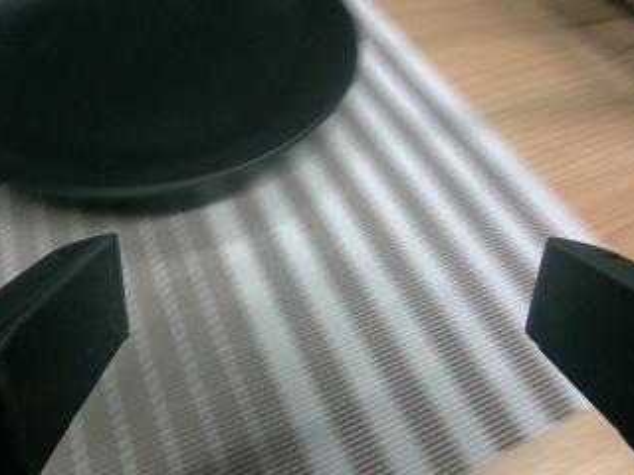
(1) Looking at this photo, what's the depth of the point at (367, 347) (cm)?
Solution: 15.4
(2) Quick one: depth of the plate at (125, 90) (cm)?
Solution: 20.2
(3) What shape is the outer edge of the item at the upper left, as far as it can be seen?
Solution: Its visible edge is smoothly curved, suggesting a round shape.
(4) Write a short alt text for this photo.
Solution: Gripper's view of a dark plate on a striped placemat.
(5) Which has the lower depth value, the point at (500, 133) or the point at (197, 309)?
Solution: point at (197, 309)
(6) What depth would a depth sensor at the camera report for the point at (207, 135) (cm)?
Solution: 18.9
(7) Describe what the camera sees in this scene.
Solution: A dark, shallow dish like a plate rests on a striped grey and white woven mat, which lies on a light wood-coloured surface. Two dark gripper fingers reach in from the left and right edges. The image is somewhat blurry.
